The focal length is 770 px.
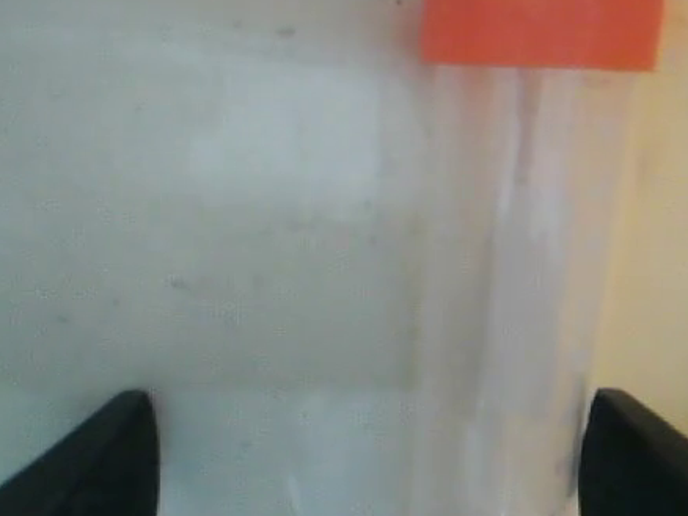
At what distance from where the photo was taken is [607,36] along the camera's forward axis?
0.103m

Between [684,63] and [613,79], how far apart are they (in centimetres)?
1.9

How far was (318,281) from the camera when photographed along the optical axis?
0.128 meters

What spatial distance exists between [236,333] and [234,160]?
0.092 ft

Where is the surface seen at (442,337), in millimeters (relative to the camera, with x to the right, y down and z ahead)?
(17, 13, 130)

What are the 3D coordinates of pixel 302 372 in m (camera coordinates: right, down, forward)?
(-0.007, 0.019, 0.131)

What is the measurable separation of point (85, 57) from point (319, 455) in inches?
2.92

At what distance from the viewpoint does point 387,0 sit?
4.72 inches

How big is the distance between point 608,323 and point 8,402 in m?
0.098

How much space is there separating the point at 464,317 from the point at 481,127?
1.23 inches

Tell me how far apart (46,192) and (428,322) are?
0.207ft

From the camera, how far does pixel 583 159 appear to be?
120 millimetres

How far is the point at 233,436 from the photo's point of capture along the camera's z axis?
130 mm

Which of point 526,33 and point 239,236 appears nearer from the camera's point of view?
point 526,33

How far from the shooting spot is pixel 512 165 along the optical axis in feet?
0.388

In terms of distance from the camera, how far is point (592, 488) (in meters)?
0.112

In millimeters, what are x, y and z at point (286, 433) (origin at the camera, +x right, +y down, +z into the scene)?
(-10, 30, 132)

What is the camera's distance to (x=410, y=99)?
0.408ft

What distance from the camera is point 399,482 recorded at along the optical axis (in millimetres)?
139

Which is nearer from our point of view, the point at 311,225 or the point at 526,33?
the point at 526,33
